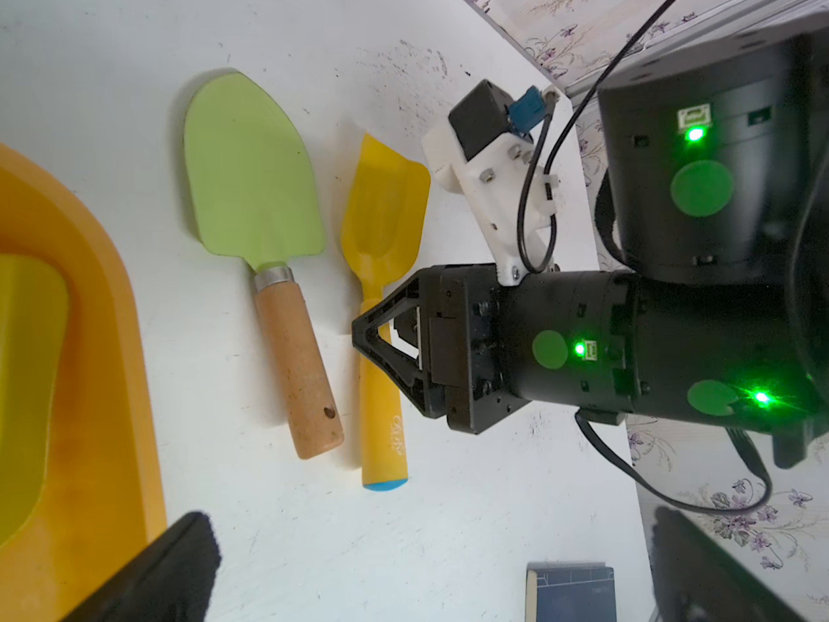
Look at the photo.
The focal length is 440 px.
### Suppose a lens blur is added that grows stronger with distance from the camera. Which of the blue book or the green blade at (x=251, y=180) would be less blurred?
The green blade.

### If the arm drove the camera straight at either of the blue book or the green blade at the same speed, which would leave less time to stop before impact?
The green blade.

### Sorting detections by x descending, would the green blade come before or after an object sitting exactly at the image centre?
After.

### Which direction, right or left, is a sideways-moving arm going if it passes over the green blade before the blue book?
Right.

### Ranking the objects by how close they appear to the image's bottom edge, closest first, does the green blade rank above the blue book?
No.

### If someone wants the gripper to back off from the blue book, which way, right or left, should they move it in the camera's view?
Left.

